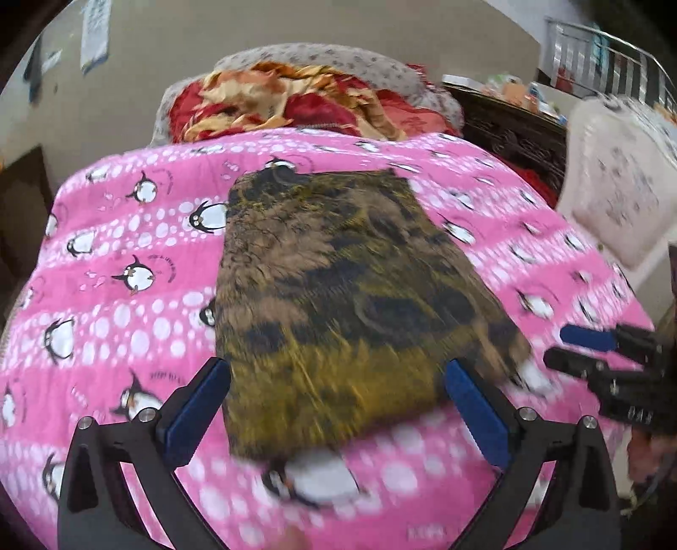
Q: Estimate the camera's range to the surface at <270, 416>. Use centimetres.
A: About 12.0 centimetres.
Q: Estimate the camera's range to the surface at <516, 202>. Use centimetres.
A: About 40.2 centimetres.
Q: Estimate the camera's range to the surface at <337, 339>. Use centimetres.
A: About 14.9 centimetres.
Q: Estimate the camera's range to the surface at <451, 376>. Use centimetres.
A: About 10.2 centimetres.
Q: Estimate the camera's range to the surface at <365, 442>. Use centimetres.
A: About 13.4 centimetres.
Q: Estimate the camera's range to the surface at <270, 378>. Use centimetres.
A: About 13.3 centimetres.
